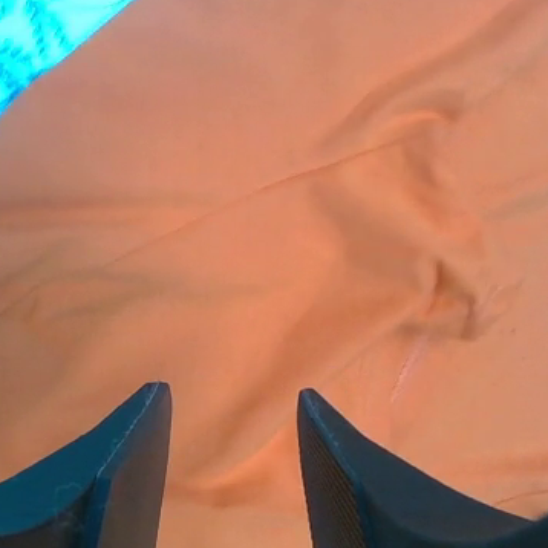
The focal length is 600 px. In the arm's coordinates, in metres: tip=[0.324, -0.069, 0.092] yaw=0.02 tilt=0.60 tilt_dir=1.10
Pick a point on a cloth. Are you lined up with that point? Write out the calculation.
Cloth: at (421, 185)
Spot straight below the gripper: (165, 303)
Offset right in the image ~ 0.102 m
Offset up in the image ~ 0.039 m
Image right, in the arm's axes = (cos(yaw), sin(yaw)) = (cos(0.02), sin(0.02)) = (1.000, 0.020)
Image up, in the arm's axes = (-sin(yaw), cos(yaw)) = (-0.020, 1.000)
Move = offset right * image right + offset up * image up = 0.102 * (1.000, 0.020) + 0.039 * (-0.020, 1.000) = (0.101, 0.041) m
Target = tip + move = (0.324, -0.069) + (0.101, 0.041) = (0.425, -0.028) m
Length of the move = sqrt(0.101**2 + 0.041**2) = 0.109 m
Lined up (within 0.02 m)? 0.109 >= 0.02, so no
